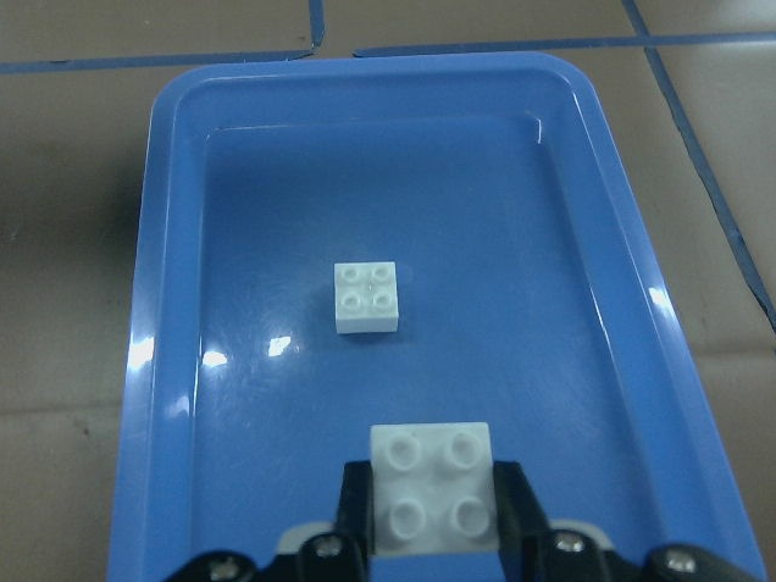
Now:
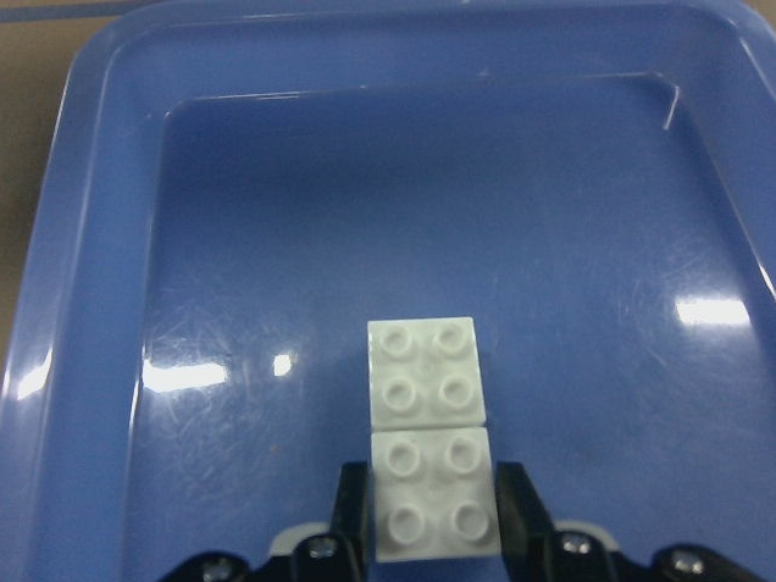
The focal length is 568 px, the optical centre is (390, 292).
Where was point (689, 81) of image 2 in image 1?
[547, 118]
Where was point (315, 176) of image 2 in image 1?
[305, 178]
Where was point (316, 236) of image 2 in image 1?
[305, 216]
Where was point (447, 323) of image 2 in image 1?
[379, 265]
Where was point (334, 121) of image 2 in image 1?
[317, 142]
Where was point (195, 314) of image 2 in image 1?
[233, 262]
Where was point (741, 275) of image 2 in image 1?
[564, 241]
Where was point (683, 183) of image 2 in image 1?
[537, 184]
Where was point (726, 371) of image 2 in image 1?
[546, 296]
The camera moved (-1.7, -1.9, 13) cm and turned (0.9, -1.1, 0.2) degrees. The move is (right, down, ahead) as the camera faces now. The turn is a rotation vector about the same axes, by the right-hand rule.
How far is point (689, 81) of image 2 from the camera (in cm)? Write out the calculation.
In image 1: (547, 118)
Lens distortion: small
With the camera's turn undone = (547, 118) rotated by (-0.9, 1.1, -0.2) degrees = (557, 126)
Shift in x = 557 - 689 = -132 px
Pixels from centre = 557 - 390 = 167 px
Depth = (focal length * move right - pixels from centre * move ahead) / shift = (568 * (-1.7) - 167 * 13) / (-132) = (-965.6 - 2171) / (-132) = -3136.6 / (-132) = 23.8 cm
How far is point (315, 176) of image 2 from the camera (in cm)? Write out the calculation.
In image 1: (305, 178)
Lens distortion: small
With the camera's turn undone = (305, 178) rotated by (-0.9, 1.1, -0.2) degrees = (316, 188)
Shift in y = 188 - 176 = 12 px
Pixels from centre = 188 - 292 = -104 px
Depth = (focal length * move down - pixels from centre * move ahead) / shift = (568 * (-1.9) - (-104) * 13) / 12 = (-1079.2 - (-1352)) / 12 = 272.8 / 12 = 22.7 cm
